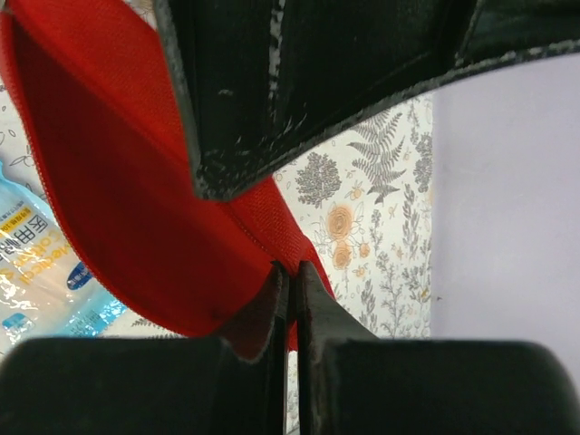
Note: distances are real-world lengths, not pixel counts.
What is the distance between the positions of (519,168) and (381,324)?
26.0cm

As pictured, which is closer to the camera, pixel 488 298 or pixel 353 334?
pixel 353 334

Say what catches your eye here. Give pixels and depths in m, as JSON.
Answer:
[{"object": "red pouch", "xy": [116, 181], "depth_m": 0.136}]

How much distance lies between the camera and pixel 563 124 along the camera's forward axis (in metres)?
0.417

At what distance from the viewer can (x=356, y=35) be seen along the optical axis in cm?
8.4

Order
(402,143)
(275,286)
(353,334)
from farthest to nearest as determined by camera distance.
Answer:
1. (402,143)
2. (275,286)
3. (353,334)

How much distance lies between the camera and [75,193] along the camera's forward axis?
13.1 centimetres

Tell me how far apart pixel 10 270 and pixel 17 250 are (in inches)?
0.58

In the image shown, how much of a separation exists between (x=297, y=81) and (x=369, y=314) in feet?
1.487

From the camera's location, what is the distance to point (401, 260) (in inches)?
20.94

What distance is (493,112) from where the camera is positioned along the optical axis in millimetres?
477

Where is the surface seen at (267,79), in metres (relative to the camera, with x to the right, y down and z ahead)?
(-0.005, -0.032, 0.091)

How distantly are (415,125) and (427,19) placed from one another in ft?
1.505

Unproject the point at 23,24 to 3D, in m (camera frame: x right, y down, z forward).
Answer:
(-0.074, -0.054, 0.110)

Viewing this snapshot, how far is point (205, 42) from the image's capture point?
0.084 m

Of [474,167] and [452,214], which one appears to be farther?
[452,214]

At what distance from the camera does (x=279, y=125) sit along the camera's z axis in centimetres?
9.9

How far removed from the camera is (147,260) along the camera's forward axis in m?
0.142
